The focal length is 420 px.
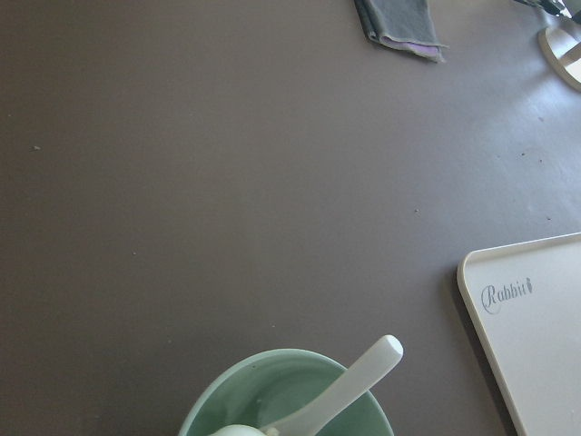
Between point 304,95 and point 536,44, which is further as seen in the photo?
point 536,44

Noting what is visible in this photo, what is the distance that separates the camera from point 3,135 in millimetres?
276

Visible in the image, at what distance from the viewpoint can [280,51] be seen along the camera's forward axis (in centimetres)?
43.0

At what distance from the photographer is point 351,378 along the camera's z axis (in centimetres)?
21.0

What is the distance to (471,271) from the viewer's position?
1.374 ft

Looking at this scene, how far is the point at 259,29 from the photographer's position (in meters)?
0.430

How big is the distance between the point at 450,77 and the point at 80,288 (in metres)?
0.511

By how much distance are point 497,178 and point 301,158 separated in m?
0.273

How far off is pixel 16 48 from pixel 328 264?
0.933 ft

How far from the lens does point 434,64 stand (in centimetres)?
55.6

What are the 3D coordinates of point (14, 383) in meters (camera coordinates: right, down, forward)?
(-0.149, 0.088, 0.227)

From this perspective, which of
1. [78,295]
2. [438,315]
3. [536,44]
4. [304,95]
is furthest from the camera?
[536,44]

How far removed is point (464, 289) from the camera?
1.282ft

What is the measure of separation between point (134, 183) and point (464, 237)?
326 mm

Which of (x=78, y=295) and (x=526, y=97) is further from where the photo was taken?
(x=526, y=97)

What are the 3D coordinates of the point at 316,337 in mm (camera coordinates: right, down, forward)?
(19, 88, 318)

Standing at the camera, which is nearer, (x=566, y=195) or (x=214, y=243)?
(x=214, y=243)

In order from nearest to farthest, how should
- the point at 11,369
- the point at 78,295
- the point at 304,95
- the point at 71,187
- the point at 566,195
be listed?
the point at 11,369, the point at 78,295, the point at 71,187, the point at 304,95, the point at 566,195

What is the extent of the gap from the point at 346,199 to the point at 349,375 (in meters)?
0.203

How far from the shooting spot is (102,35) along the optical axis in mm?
342

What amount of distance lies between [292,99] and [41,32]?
21.3 centimetres

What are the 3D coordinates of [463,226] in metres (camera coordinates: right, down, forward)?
(0.182, 0.006, 0.447)

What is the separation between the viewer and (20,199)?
265 mm
